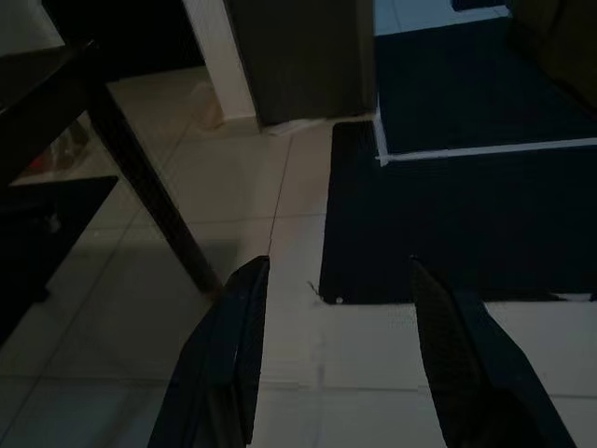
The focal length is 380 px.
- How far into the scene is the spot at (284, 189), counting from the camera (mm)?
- ~1324 mm
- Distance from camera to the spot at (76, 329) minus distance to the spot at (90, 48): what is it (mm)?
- ~481 mm
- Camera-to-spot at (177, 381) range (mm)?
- ~70 mm
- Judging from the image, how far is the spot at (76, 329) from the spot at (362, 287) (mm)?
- ~805 mm
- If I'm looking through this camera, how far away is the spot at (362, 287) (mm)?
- ~969 mm
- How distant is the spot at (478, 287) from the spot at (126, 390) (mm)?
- ~875 mm
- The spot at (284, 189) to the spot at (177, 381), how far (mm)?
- ~1261 mm
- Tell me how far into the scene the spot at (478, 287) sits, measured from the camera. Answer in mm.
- ~904 mm
